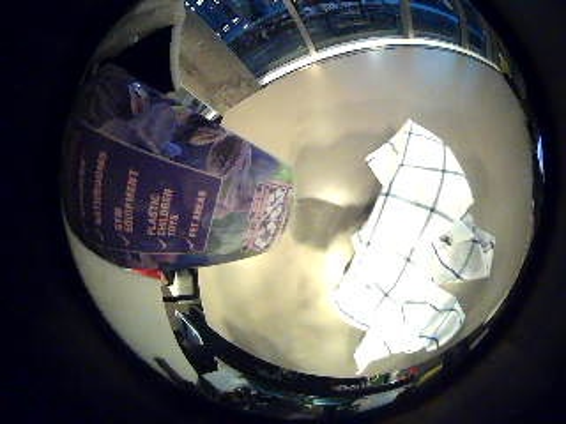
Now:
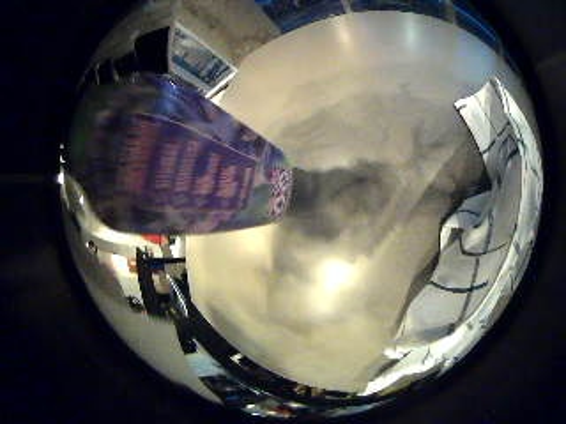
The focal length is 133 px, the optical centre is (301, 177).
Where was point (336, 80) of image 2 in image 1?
[291, 152]
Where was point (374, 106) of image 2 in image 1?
[312, 172]
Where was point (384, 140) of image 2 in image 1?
[317, 194]
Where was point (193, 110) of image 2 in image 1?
moved
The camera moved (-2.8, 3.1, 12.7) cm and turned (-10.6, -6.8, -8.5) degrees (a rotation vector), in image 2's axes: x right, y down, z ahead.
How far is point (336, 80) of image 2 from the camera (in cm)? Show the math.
Same point in image 1: (291, 152)
Lens distortion: too large to triangulate
Estimated depth ≈ 17.0 cm
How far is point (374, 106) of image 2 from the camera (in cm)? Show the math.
Same point in image 1: (312, 172)
Lens distortion: too large to triangulate
Estimated depth ≈ 13.5 cm
